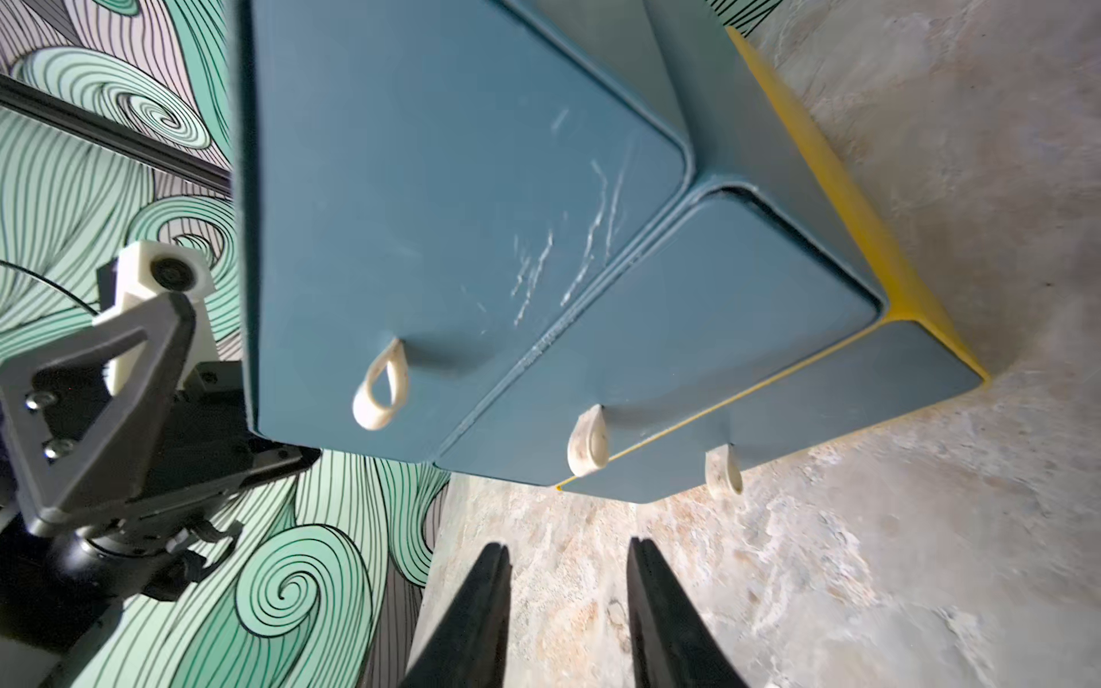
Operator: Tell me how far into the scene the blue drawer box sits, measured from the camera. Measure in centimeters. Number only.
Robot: 7.9
